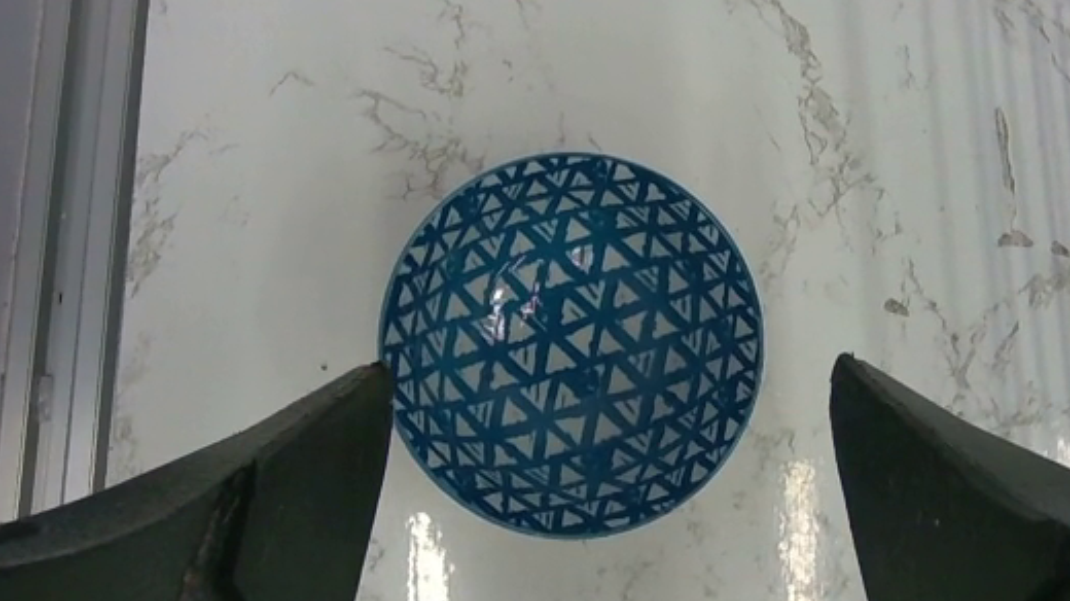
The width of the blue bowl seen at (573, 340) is 11.6 centimeters.
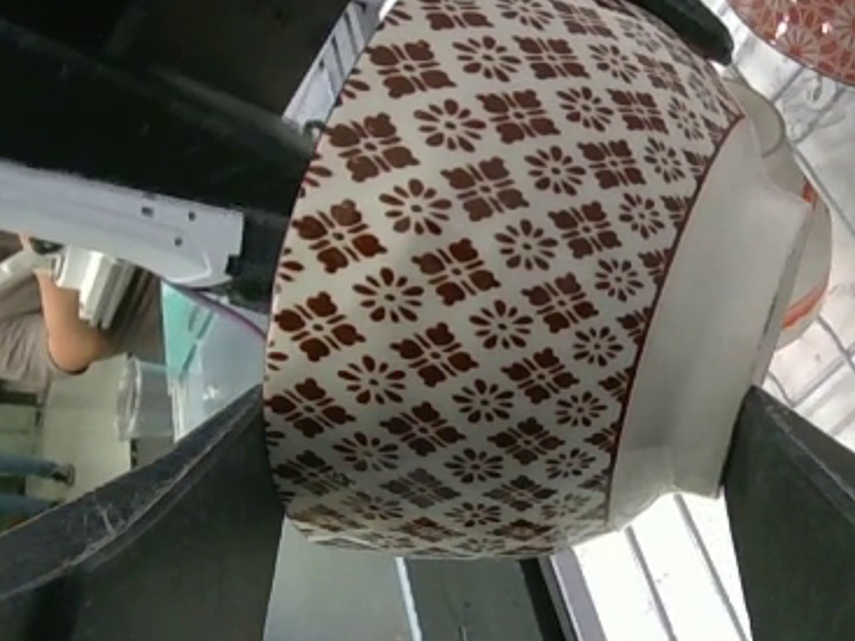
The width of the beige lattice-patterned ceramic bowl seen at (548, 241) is 7.2 centimeters.
